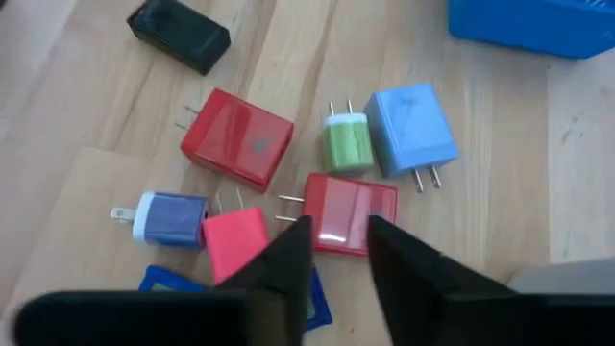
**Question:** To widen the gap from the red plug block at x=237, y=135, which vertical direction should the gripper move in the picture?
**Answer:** down

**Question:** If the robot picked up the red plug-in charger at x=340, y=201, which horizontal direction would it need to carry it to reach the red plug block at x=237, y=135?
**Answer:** left

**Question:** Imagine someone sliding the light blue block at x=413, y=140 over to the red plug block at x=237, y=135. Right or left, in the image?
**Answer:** left

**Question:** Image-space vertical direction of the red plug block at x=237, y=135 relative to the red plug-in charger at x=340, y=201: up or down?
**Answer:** up

